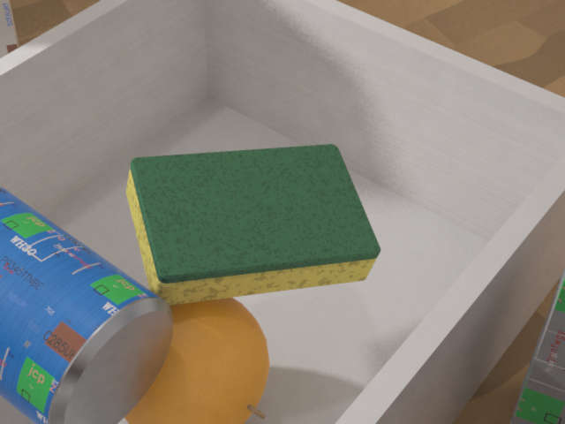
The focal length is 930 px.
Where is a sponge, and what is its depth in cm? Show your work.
Pixel: (248, 222)
Edges: (135, 233), (361, 205)
Size in pixels = sqrt((361 - 135)^2 + (233 - 205)^2) = 228 px
Actual size: about 11.6 cm
Depth = focal length * actual size / size in pixels = 930 * 11.6 / 228 = 47.3 cm
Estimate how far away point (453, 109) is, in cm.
55.4
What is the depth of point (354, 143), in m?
0.625
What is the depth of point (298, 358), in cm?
52.8
